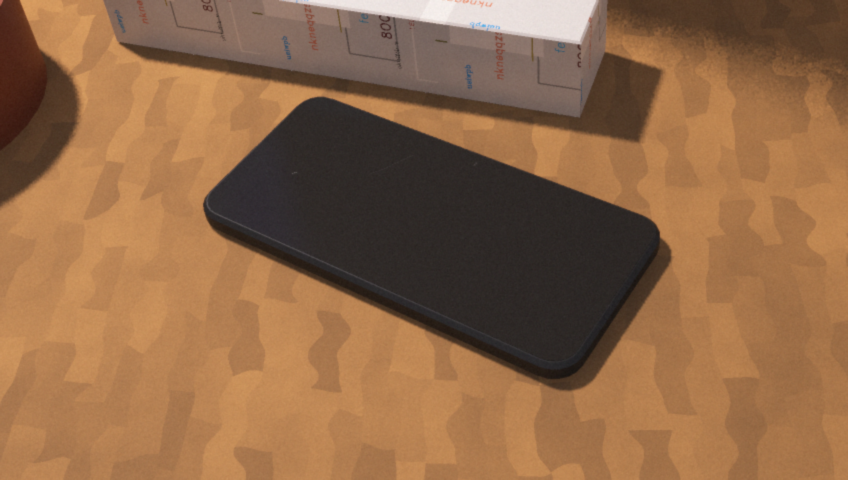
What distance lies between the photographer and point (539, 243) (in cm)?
39.7

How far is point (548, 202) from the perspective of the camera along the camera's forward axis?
1.345ft

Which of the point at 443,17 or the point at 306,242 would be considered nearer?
the point at 306,242

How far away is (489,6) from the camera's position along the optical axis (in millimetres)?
442

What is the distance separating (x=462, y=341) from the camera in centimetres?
38.1

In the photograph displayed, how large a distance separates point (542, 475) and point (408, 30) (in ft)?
0.59

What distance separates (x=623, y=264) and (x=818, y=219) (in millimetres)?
73

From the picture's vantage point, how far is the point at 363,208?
41.5 cm

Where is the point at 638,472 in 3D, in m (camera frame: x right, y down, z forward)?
(0.062, 0.067, 0.345)

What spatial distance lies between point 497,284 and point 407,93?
0.368 ft

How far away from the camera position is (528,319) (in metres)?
0.38

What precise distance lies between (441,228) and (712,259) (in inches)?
3.58

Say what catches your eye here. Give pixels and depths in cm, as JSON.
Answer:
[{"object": "phone", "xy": [438, 233], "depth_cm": 40.4}]

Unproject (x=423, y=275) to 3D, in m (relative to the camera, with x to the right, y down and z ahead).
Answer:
(0.000, 0.012, 0.392)

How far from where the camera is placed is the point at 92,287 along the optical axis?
0.41m

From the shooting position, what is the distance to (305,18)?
0.46m

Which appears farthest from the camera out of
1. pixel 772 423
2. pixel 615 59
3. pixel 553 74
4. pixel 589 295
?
pixel 615 59

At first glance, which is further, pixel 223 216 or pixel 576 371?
pixel 223 216
